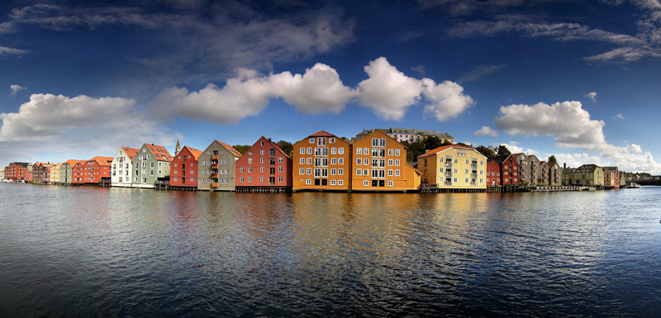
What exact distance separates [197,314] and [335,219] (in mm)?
21892

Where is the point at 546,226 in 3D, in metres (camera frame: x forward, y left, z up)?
(30.25, -19.94, -6.25)

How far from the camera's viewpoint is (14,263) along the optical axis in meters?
17.0

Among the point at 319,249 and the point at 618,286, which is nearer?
the point at 618,286

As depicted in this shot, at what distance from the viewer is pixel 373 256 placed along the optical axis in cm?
1855

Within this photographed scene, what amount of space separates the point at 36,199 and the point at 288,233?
6192 centimetres

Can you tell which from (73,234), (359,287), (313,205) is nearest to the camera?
(359,287)

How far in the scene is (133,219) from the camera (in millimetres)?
32656

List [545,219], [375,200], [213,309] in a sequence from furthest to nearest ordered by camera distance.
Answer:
[375,200]
[545,219]
[213,309]

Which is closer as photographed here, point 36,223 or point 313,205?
point 36,223

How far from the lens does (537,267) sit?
17.0 metres

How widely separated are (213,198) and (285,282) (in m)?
53.1

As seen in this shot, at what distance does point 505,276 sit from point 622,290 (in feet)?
14.7

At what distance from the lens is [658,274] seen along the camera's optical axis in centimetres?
1627

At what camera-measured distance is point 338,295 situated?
1301 centimetres

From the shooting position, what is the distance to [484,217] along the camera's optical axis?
3572 centimetres

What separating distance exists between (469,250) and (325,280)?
10356mm

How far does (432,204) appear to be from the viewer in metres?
51.3

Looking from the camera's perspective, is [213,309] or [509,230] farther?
[509,230]

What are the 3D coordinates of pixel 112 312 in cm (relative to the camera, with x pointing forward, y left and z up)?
(1143, 759, -536)

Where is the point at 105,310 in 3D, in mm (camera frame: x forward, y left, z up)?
(11570, 7950, -5368)

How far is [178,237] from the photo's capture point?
77.1 ft

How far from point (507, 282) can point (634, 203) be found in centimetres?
7038
